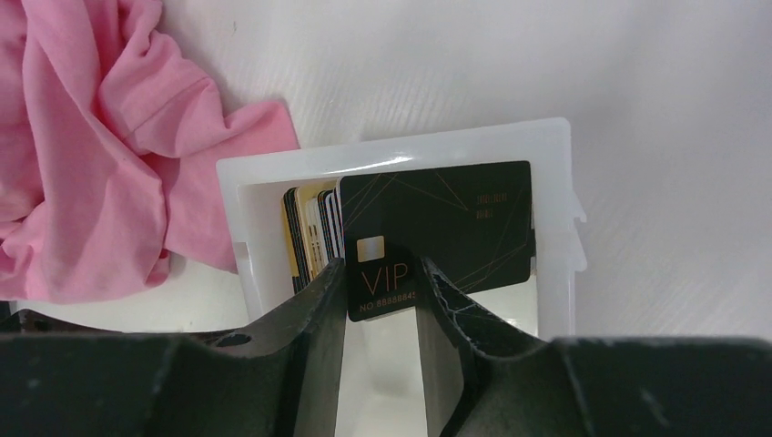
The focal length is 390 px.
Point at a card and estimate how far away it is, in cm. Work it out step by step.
Pixel: (449, 214)
Opposite edges: (344, 249), (532, 232)
Span in the image = sqrt((532 - 344)^2 + (249 - 232)^2) = 189 px
Actual span ≈ 7.9 cm
Distance = focal length * actual span / span in the image = 390 * 7.9 / 189 = 16.3 cm
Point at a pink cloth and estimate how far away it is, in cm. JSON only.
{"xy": [116, 131], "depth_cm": 21.6}
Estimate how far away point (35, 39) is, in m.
0.190
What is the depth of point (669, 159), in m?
0.162
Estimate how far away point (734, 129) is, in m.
0.152
